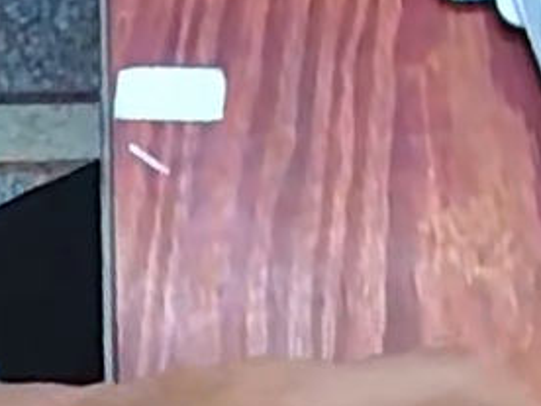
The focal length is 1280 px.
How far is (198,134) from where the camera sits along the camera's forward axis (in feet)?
1.227

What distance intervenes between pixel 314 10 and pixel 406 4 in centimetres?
2.9

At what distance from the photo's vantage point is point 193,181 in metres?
0.368

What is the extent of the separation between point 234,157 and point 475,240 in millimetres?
72

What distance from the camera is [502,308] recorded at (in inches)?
14.20

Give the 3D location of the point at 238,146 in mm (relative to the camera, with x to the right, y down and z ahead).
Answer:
(-10, -17, 373)

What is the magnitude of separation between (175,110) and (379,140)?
0.060 meters

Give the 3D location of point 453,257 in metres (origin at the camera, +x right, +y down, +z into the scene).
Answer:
(0.051, 0.015, 0.364)

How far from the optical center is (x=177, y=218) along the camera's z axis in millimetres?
366

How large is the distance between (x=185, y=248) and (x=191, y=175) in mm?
22

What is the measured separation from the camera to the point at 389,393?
271mm

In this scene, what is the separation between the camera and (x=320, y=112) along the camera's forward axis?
0.374m

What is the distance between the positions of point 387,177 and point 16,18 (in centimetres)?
80.4

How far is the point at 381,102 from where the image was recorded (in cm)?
37.6

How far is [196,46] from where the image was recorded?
385 millimetres

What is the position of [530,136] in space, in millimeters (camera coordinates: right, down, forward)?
(74, -19, 373)

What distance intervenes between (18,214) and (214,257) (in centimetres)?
17.6

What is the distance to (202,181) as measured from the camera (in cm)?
36.9
